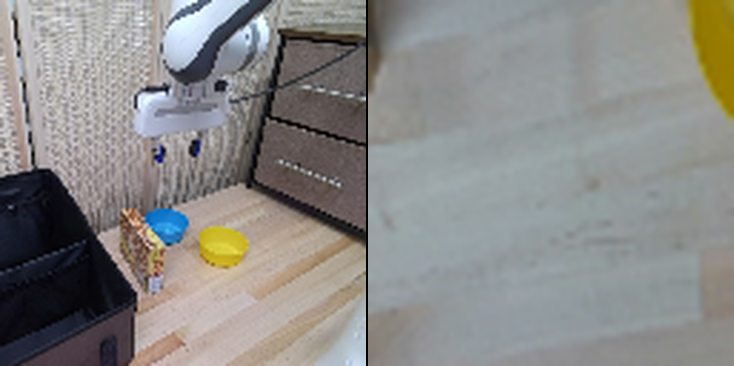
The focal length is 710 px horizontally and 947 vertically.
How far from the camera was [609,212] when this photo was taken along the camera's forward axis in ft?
1.294

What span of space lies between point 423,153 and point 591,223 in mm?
96

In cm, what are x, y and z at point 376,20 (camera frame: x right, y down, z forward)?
(-8.5, -6.0, 35.1)

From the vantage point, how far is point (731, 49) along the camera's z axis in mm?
344

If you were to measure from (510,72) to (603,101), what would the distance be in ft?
0.162

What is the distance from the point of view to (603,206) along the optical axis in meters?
0.393

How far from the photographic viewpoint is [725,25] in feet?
1.132

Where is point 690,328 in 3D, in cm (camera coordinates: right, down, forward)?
(8.2, 6.4, 42.4)

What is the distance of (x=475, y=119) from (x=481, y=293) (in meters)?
0.083

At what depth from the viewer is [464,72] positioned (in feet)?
1.189

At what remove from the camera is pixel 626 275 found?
1.346 feet

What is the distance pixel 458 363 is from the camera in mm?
430

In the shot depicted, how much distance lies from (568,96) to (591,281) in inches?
3.48

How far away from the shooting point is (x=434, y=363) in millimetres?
429

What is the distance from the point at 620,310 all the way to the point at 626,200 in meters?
0.056

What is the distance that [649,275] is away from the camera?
0.411 m

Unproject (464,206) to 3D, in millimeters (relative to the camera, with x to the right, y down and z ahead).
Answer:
(-48, 10, 391)

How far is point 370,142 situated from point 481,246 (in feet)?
0.243
